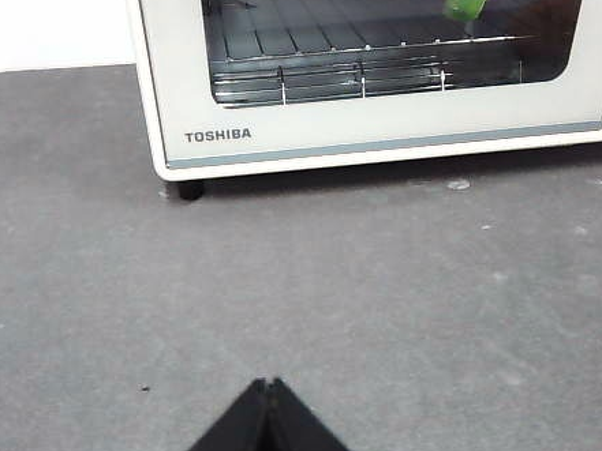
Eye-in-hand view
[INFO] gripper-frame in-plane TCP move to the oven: Right: 6.8 in and up: 2.1 in.
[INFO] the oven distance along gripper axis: 12.1 in.
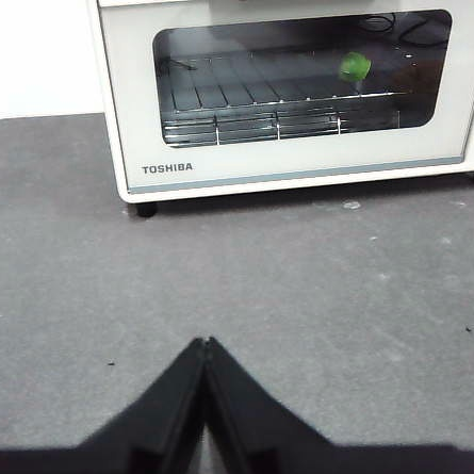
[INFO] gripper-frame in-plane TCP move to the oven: Right: 6.0 in and up: 1.7 in.
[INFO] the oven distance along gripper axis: 12.2 in.
